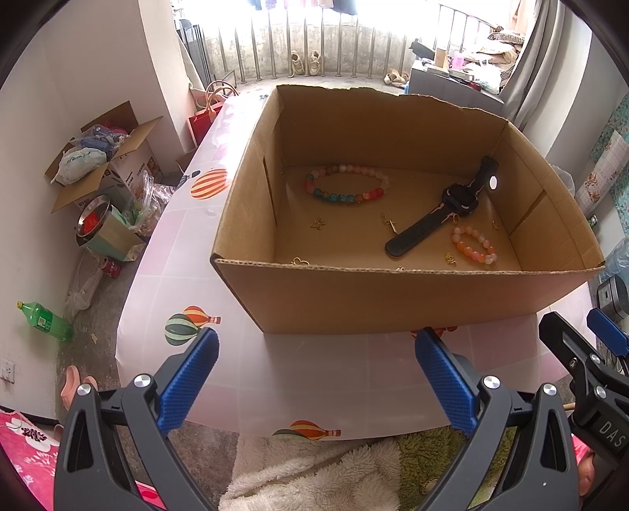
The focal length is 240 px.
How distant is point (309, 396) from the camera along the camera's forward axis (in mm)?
159

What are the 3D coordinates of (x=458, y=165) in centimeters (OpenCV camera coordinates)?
(19.1, -13.2, 26.0)

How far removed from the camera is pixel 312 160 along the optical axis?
0.274m

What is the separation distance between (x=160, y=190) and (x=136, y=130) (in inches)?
12.70

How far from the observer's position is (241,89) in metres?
1.586

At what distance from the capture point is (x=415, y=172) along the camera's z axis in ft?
0.918

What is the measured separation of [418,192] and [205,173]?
0.280 metres

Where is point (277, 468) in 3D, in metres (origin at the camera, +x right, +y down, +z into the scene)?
(-0.031, 0.169, 0.145)

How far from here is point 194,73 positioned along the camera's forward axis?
0.855 m

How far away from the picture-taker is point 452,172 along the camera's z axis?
27.3 cm

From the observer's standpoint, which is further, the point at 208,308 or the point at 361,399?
the point at 208,308

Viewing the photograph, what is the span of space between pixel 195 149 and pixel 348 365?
110.5 centimetres

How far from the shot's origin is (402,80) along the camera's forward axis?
5.122 ft

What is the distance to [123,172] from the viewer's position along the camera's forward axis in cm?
66.5

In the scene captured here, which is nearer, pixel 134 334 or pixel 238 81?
pixel 134 334

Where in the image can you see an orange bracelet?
(474,244)

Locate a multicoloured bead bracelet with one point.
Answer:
(346, 183)

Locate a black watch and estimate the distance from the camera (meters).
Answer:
(444, 208), 0.240 meters

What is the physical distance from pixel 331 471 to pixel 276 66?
96.44 inches

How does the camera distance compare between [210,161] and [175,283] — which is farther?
[210,161]
